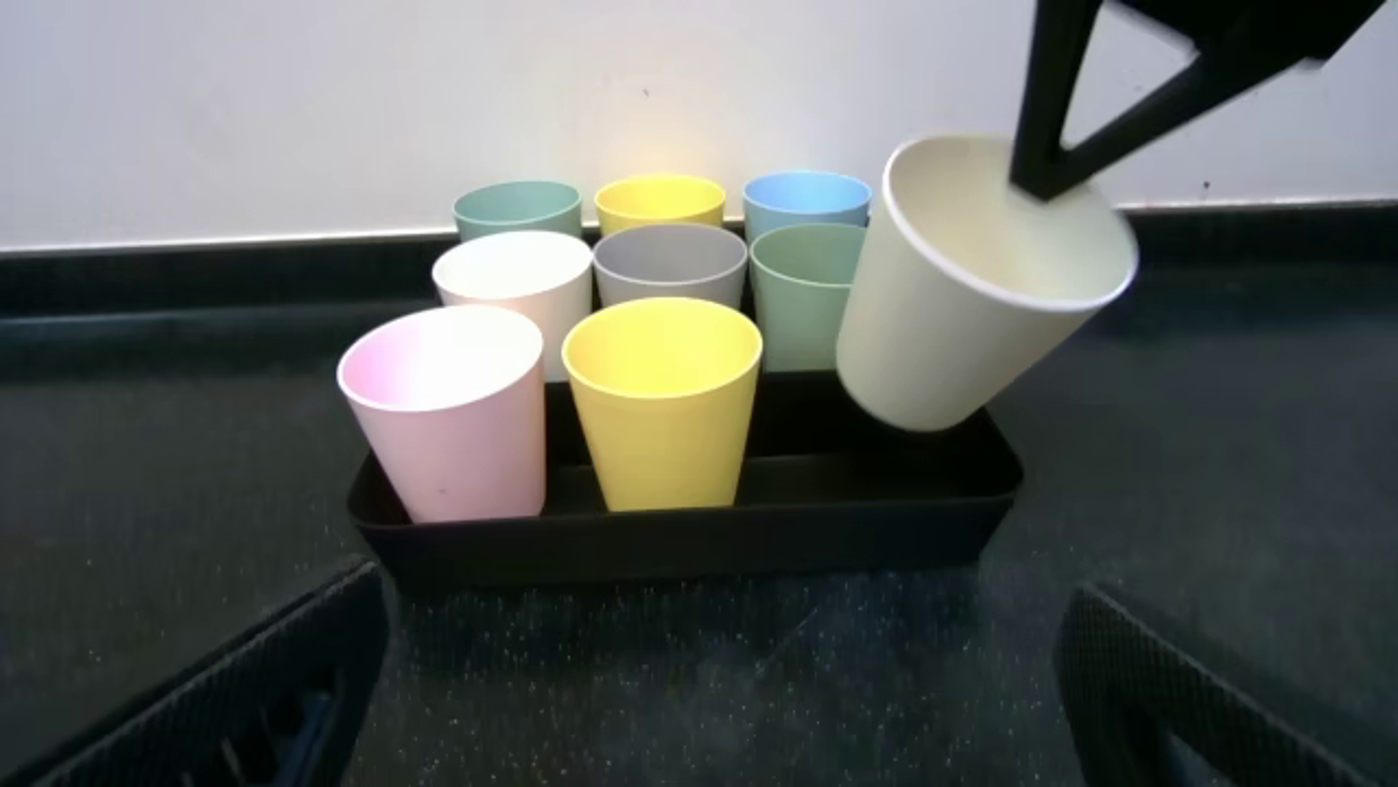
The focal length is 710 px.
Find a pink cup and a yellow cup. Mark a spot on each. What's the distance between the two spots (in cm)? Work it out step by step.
Pink cup: pixel (440, 374), depth ≈ 28.9 cm
Yellow cup: pixel (662, 353), depth ≈ 30.0 cm
Difference across the image ≈ 9.1 cm
Depth difference = 30.0 - 28.9 = 1.1 cm
Total distance = sqrt(difference across the image^2 + depth difference^2) = sqrt(9.1^2 + 1.1^2) = 9.2 cm
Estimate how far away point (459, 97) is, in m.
0.445
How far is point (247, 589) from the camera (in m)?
0.292
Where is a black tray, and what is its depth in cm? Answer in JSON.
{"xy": [885, 514], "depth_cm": 26.6}
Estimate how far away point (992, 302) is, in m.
0.179
